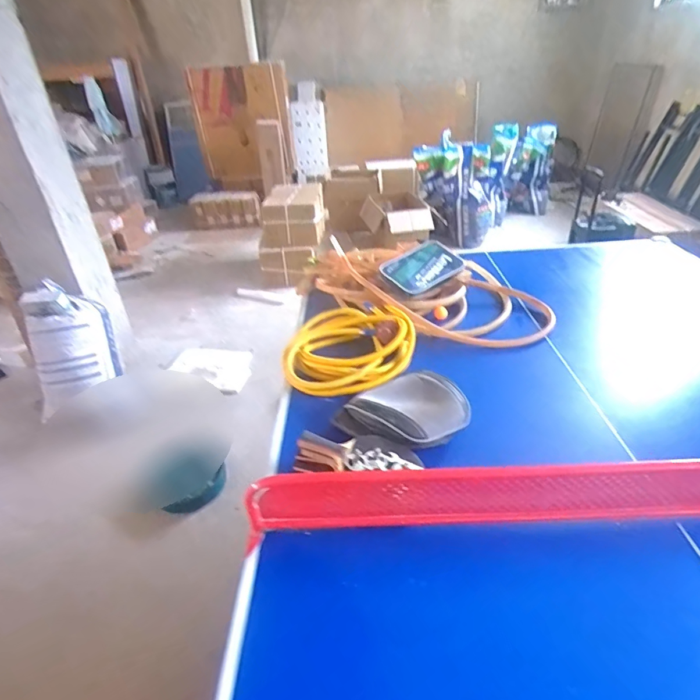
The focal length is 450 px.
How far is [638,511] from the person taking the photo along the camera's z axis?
812 mm

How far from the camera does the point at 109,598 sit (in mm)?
1653

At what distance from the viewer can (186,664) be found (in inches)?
63.57

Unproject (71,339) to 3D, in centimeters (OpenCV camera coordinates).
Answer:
(-131.9, -5.1, 215.0)

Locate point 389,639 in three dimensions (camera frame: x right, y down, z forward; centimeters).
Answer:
(6.9, 50.6, 79.2)

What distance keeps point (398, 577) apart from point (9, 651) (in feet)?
5.179

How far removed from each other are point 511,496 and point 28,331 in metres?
2.343

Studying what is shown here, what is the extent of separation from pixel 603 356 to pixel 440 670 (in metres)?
1.899

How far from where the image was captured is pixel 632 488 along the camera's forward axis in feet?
2.533

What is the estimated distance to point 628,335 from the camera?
84.22 inches

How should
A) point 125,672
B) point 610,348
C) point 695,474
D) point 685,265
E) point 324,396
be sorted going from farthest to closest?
point 610,348, point 685,265, point 125,672, point 324,396, point 695,474

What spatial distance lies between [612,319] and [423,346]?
4.213ft

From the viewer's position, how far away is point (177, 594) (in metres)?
1.702

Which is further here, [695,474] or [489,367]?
[489,367]

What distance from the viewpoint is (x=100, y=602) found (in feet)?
5.393

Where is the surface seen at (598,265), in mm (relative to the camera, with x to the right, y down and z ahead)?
(1212, -413, 2212)

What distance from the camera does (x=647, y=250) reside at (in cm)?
201.9

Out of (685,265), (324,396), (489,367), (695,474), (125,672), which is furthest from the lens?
(685,265)

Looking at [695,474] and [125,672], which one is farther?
[125,672]

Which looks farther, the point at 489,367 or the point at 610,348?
the point at 610,348

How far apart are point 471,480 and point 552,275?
5.824ft

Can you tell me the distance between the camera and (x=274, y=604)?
2.622ft

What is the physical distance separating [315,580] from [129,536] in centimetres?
122.7
